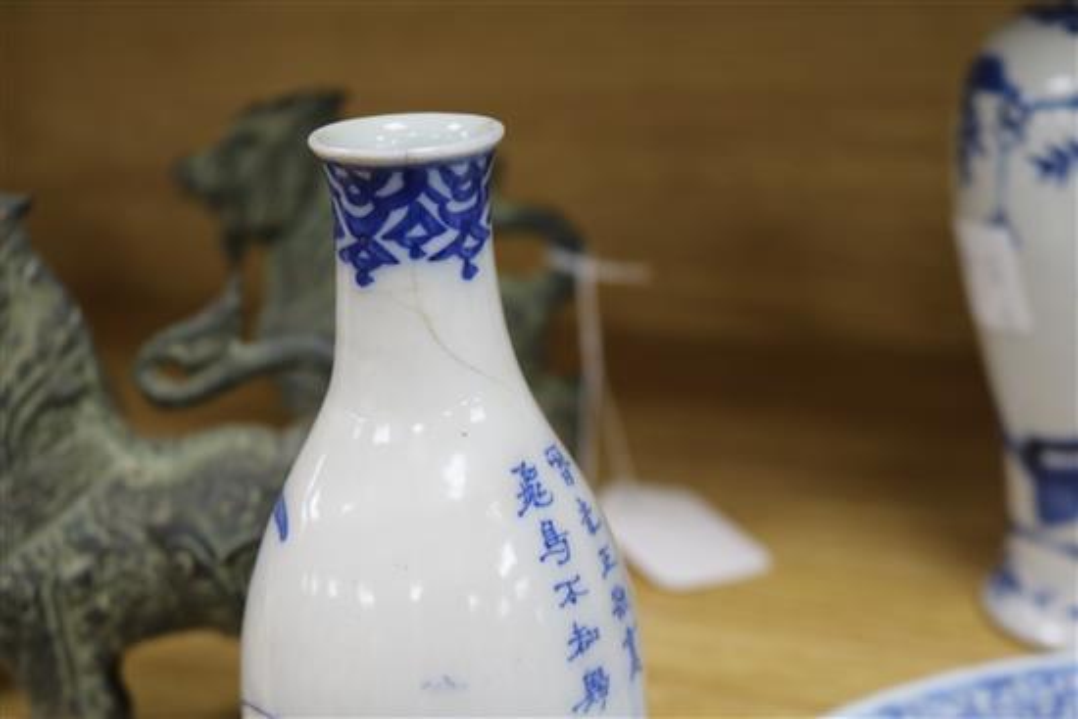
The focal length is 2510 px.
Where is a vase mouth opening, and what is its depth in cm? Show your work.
Position in the image: (406, 138)
Edge pixels: (308, 143), (504, 132)
Apparent size = √((504 - 308)² + (143 - 132)²) = 196 px
Real size ≈ 4.0 cm
Depth = focal length · real size / apparent size = 2510 · 4.0 / 196 = 51.2 cm
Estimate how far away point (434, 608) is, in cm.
50.4
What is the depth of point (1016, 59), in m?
0.672
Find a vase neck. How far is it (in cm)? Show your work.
Position in the image: (416, 287)
Edge pixels: (410, 167), (422, 410)
Apparent size = √((422 - 410)² + (410 - 167)²) = 243 px
Real size ≈ 4.9 cm
Depth = focal length · real size / apparent size = 2510 · 4.9 / 243 = 50.6 cm
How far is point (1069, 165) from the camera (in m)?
0.659
